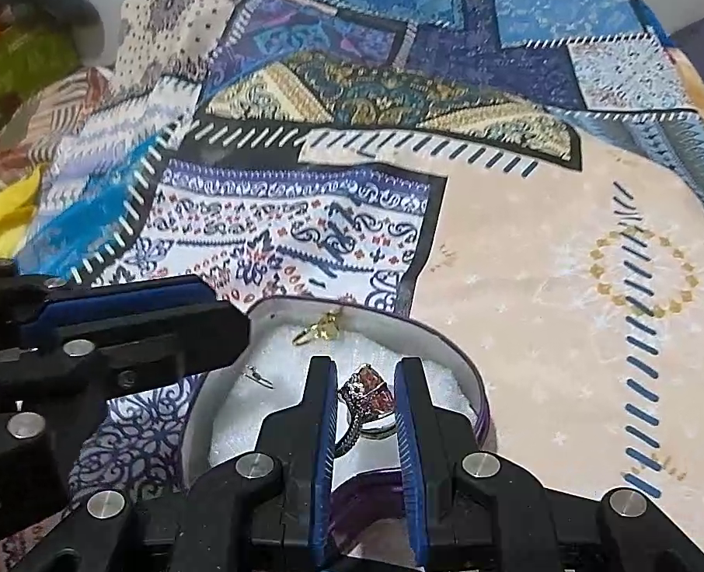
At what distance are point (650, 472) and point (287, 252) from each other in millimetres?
185

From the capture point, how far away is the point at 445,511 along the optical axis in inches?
2.88

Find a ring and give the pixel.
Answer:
[367, 401]

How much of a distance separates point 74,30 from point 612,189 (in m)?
1.88

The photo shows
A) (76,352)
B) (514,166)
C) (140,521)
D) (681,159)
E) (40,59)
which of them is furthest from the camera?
(40,59)

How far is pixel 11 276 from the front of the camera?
0.398ft

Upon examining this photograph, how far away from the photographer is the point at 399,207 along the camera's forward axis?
0.792 ft

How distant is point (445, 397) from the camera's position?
146 mm

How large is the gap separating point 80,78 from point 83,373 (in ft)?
3.66

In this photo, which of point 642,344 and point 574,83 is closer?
point 642,344

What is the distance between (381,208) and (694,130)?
1.116 ft

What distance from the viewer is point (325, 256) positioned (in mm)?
235

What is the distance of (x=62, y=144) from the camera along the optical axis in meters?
0.63

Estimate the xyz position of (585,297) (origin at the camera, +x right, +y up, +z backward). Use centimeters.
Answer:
(10.0, -0.6, -18.8)

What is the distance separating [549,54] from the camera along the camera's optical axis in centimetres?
48.1

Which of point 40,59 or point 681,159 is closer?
point 681,159

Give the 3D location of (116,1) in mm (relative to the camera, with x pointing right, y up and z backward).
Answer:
(-830, 972, -1308)

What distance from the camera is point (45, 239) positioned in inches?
10.25
